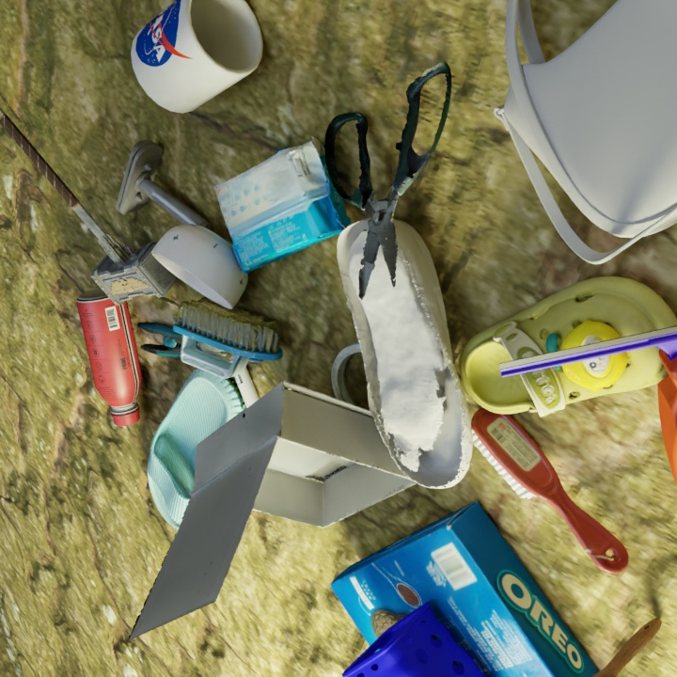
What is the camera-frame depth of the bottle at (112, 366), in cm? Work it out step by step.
Opposite edges: (99, 291), (129, 425)
Real size across the line of sight ≈ 17.7 cm
Size in the image = √((129 - 99)² + (425 - 291)²) = 137 px
Focal length ≈ 860 px
Depth = focal length × real size / size in the image = 860 × 17.7 / 137 = 111.1 cm
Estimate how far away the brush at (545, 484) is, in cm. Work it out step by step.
Opposite edges: (477, 409), (617, 573)
Real size across the line of sight ≈ 18.4 cm
Size in the image = √((617 - 477)² + (573 - 409)²) = 216 px
Depth = focal length × real size / size in the image = 860 × 18.4 / 216 = 73.3 cm
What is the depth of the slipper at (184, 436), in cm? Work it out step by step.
Opposite edges: (231, 380), (159, 514)
Real size across the line of sight ≈ 18.7 cm
Size in the image = √((231 - 159)² + (514 - 380)²) = 152 px
Depth = focal length × real size / size in the image = 860 × 18.7 / 152 = 105.8 cm
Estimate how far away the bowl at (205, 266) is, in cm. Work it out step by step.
Opposite edges: (164, 234), (245, 288)
Real size across the line of sight ≈ 10.3 cm
Size in the image = √((245 - 164)² + (288 - 234)²) = 97 px
Depth = focal length × real size / size in the image = 860 × 10.3 / 97 = 91.3 cm
